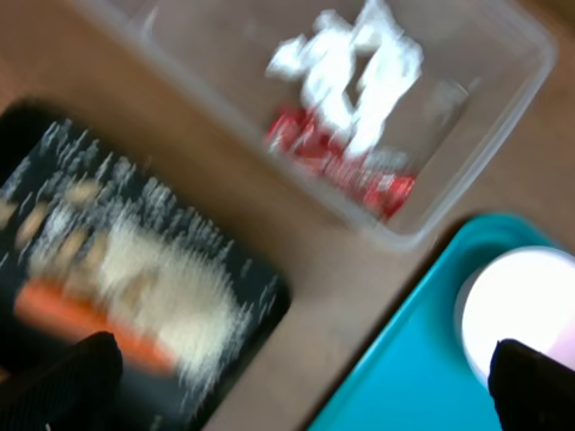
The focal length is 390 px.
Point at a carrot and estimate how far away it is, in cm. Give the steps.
Position in the image: (61, 315)
Edges: (19, 292), (172, 369)
Apparent size = sqrt((172 - 19)^2 + (369 - 292)^2) = 171 px
Physical size: about 13.3 cm
Depth = focal length * physical size / apparent size = 390 * 13.3 / 171 = 30.3 cm
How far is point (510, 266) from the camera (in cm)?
31.1
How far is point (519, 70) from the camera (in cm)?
28.4
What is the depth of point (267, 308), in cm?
33.8
